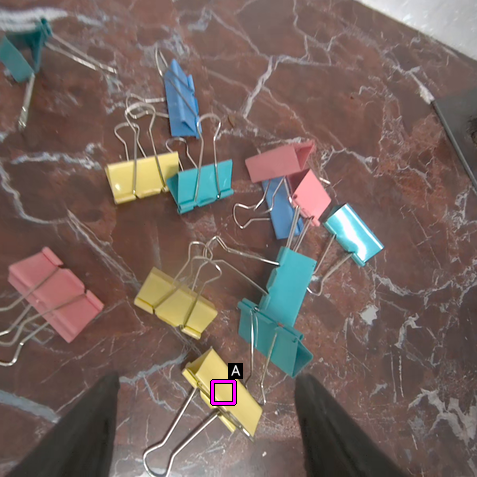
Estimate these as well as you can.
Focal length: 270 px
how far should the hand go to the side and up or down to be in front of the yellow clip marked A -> Just 11 millimetres right and 66 millimetres down.
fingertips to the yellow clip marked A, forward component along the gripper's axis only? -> About 44 millimetres along the axis.
